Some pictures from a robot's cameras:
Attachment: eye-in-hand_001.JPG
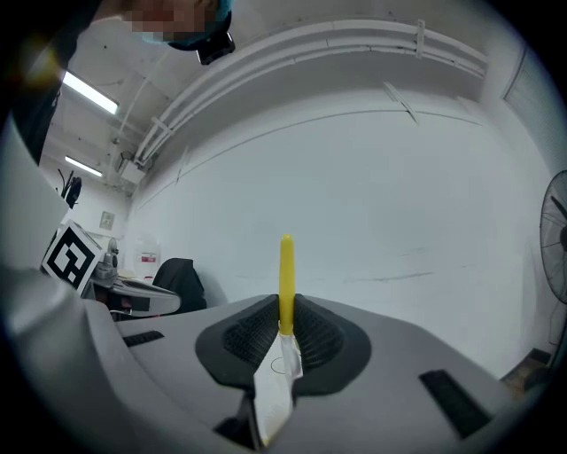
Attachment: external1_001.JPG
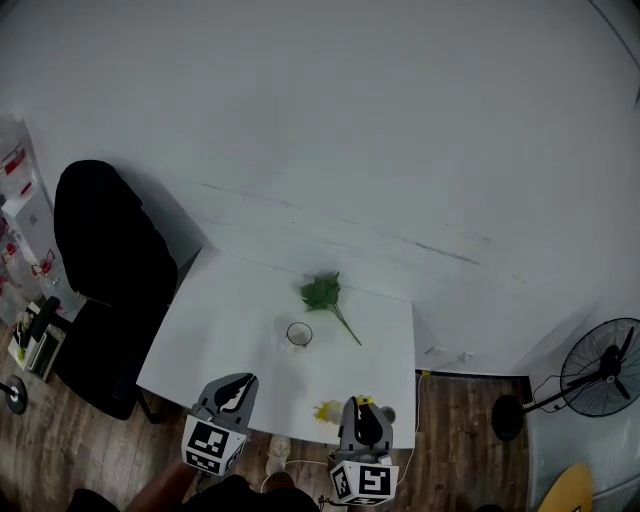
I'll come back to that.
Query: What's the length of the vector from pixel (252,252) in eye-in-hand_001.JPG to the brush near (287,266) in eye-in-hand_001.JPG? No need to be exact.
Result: ~0.71m
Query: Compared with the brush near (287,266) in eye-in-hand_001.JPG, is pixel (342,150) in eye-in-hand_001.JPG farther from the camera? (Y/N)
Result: Y
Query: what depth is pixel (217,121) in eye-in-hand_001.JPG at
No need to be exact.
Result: ~1.39m
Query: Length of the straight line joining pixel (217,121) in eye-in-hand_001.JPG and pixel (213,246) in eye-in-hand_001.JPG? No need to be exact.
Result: ~1.66m
